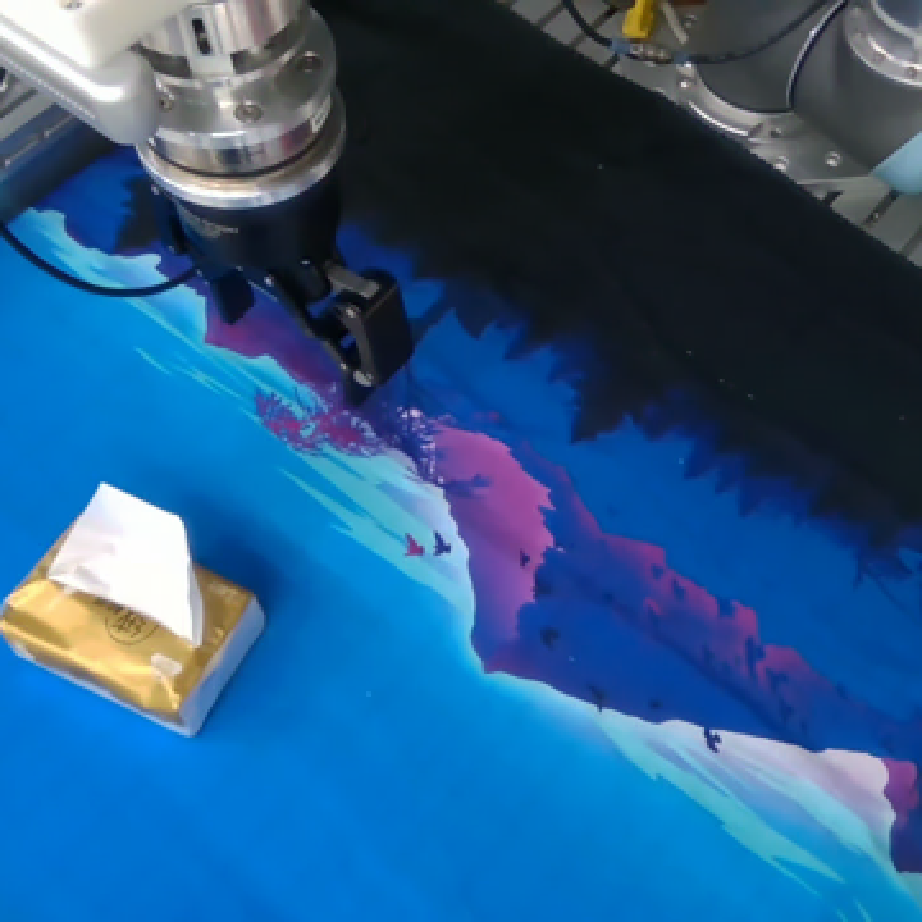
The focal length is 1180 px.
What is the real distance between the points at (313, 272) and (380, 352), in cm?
5.5
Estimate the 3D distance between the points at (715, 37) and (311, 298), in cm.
54.4
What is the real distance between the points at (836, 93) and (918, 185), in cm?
9.3
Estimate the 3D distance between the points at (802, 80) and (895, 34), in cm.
10.7
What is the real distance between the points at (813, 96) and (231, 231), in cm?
56.2
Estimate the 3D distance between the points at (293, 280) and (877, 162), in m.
0.527
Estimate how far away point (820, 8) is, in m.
0.890
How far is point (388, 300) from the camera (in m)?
0.549
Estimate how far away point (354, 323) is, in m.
0.544
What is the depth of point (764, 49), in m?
0.923
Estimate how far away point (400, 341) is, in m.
0.575
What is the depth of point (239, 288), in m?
0.644
